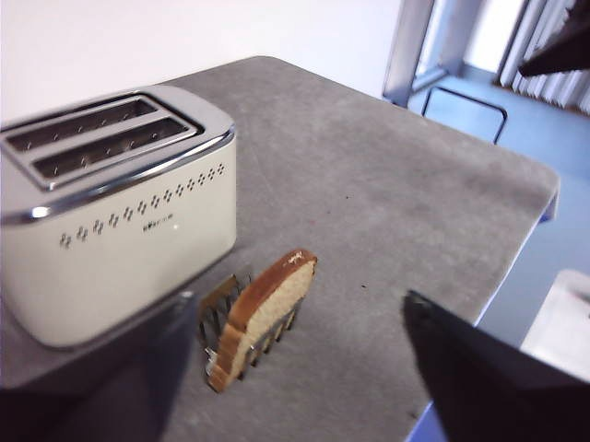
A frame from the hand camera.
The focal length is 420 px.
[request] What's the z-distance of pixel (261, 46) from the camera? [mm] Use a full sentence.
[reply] Measured from the camera, pixel (261, 46) is 1150 mm away.
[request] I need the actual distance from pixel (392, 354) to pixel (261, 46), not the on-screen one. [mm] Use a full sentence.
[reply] Pixel (392, 354) and pixel (261, 46) sit about 959 mm from each other.
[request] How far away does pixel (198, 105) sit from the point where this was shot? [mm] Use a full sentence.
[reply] The camera sees pixel (198, 105) at a depth of 463 mm.
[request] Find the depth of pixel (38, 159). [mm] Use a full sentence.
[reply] The estimated depth of pixel (38, 159) from the camera is 354 mm.
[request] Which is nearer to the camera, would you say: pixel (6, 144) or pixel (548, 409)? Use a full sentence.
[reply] In the depth comparison of pixel (6, 144) and pixel (548, 409), the closer one is pixel (548, 409).
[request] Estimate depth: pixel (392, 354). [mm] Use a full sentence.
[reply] From the lens, pixel (392, 354) is about 453 mm away.
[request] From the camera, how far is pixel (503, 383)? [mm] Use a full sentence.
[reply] The depth of pixel (503, 383) is 81 mm.
